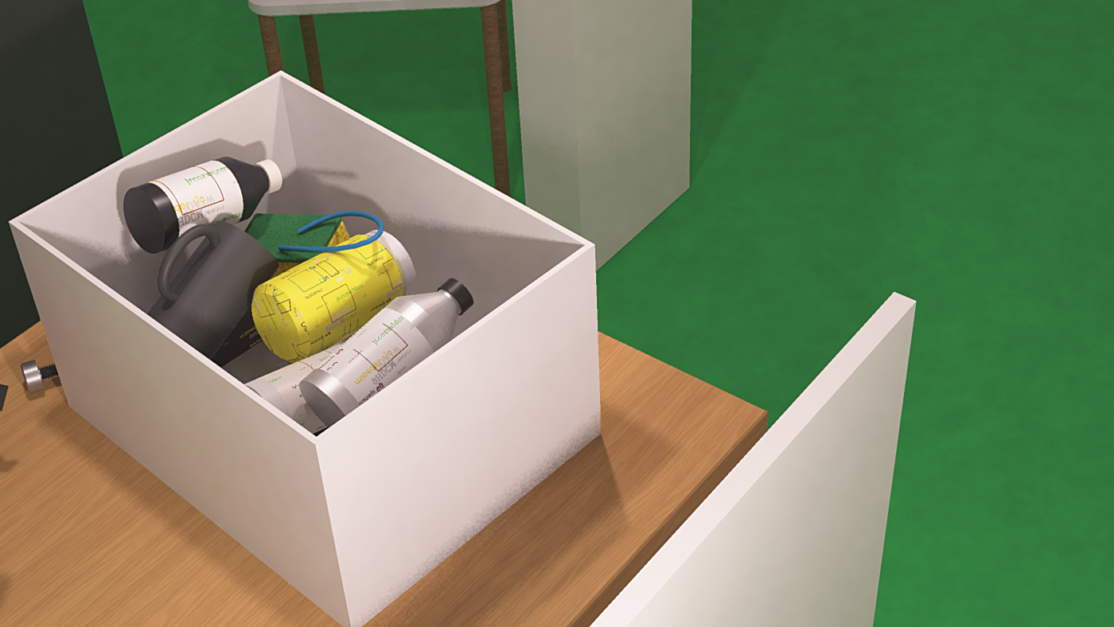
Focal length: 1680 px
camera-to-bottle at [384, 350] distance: 135 centimeters
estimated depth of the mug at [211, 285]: 144 centimeters
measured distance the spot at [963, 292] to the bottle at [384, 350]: 177 centimeters
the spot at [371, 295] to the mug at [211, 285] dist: 14 centimeters
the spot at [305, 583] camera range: 138 centimeters
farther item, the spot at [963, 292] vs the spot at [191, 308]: the spot at [963, 292]
